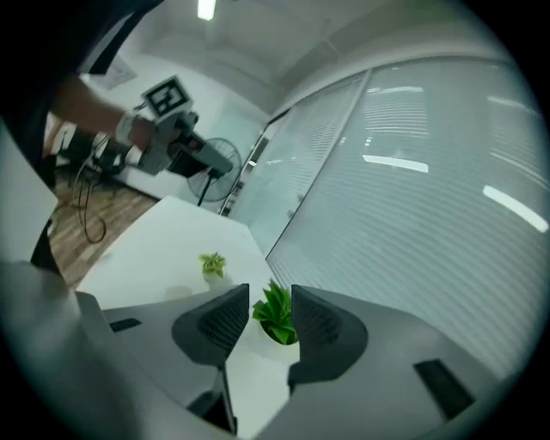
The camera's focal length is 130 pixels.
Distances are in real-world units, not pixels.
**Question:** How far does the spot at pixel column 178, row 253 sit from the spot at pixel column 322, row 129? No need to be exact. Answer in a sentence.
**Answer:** From the spot at pixel column 322, row 129 to the spot at pixel column 178, row 253 it is 100 centimeters.

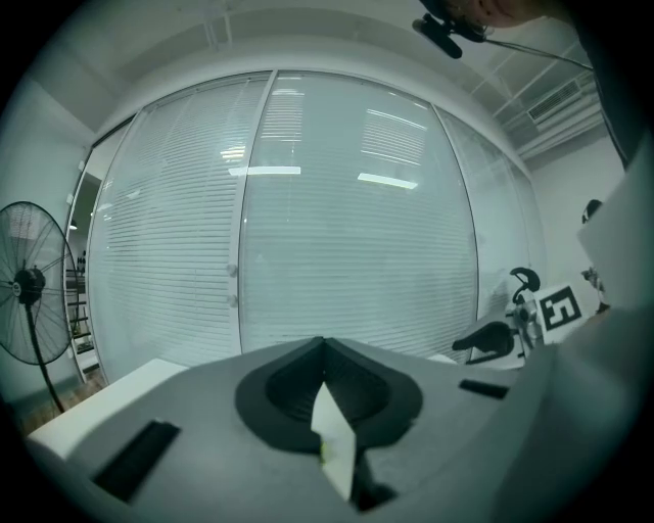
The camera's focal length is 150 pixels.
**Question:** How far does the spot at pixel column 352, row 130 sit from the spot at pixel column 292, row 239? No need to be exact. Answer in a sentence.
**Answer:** From the spot at pixel column 292, row 239 to the spot at pixel column 352, row 130 it is 56 centimeters.

